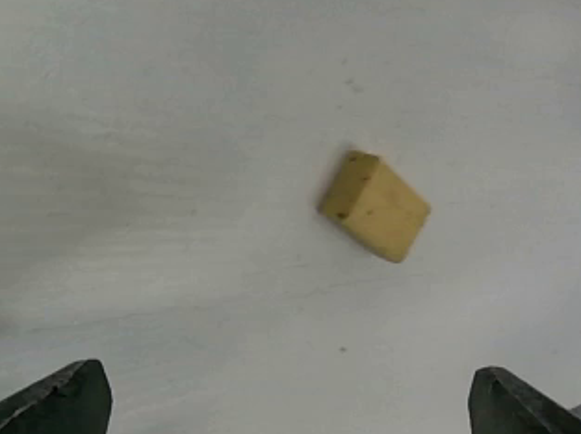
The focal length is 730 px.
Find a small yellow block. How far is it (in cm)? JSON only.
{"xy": [370, 199], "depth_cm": 21.3}
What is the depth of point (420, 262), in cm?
25.9
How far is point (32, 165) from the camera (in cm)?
15.5
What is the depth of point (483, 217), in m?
0.276
